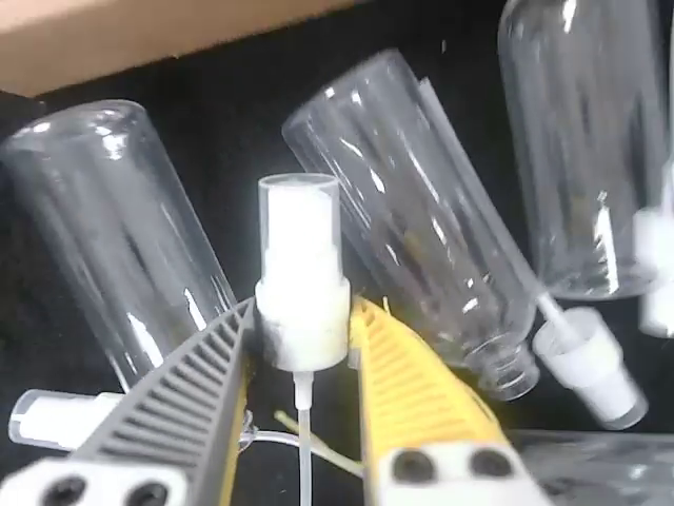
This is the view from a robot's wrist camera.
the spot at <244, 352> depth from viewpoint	11.2 centimeters
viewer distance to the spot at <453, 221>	14.4 centimeters
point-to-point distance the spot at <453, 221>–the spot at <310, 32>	8.4 centimeters
